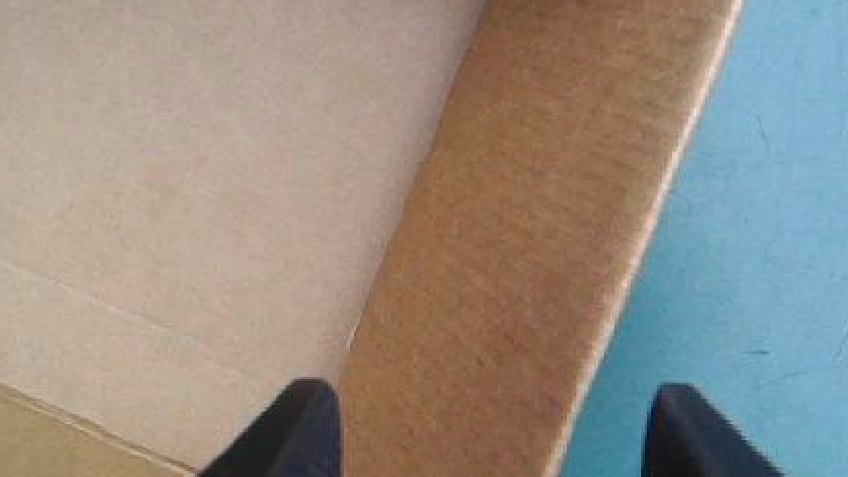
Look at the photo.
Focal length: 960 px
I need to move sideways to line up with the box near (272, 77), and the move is 6.4 centimeters to the left.
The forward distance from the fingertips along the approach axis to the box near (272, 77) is 17.9 centimeters.
